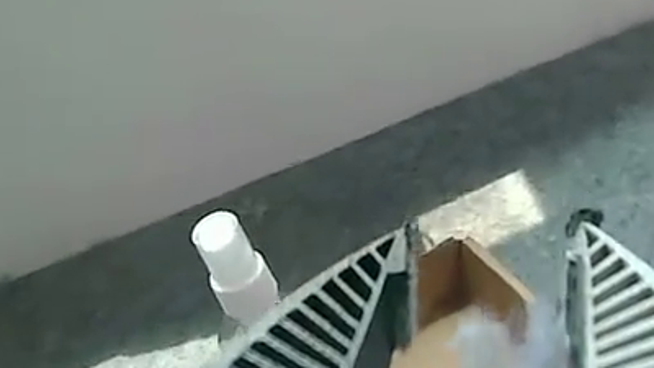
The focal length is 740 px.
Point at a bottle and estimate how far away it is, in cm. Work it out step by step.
Position in the image: (244, 287)
Edges: (208, 279), (266, 263)
Span in the image = √((266 − 208)² + (279 − 263)²) = 60 px
True span ≈ 2.2 cm
Depth = focal length × true span ÷ span in the image = 740 × 2.2 ÷ 60 = 27.1 cm
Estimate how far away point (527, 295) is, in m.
0.37
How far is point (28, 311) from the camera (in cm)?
44.6
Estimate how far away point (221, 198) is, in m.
0.51
